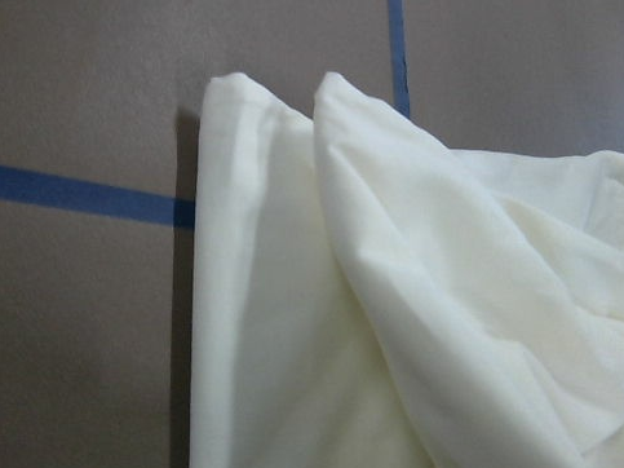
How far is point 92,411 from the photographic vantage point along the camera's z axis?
6.77 inches

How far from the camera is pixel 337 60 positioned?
265 millimetres

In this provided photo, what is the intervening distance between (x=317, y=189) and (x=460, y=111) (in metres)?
0.13

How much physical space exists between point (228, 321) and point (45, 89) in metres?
0.09

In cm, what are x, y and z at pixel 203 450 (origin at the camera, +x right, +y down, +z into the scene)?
(-3.3, 6.6, 18.6)

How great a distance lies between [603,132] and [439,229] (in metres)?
0.22

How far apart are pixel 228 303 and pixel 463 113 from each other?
178mm

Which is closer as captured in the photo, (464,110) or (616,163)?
(464,110)

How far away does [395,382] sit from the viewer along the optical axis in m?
0.22

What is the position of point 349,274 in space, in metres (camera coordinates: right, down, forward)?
(0.013, 0.014, 0.206)

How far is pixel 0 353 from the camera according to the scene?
0.527ft

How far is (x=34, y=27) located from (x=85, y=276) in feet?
0.27

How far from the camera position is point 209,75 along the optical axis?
22.2cm

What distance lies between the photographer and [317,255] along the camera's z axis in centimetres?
21.5

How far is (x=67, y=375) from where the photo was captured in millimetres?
170

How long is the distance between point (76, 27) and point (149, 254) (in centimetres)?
7.9

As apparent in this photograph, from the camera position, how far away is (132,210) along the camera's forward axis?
7.56 inches

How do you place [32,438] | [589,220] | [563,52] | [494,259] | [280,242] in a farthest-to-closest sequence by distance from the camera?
1. [563,52]
2. [589,220]
3. [494,259]
4. [280,242]
5. [32,438]

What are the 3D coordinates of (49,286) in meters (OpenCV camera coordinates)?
(-0.076, 0.015, 0.172)

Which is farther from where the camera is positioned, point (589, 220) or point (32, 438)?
point (589, 220)

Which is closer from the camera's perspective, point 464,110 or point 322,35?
point 322,35

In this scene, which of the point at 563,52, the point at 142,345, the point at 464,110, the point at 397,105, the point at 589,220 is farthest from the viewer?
the point at 563,52

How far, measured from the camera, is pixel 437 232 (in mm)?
244
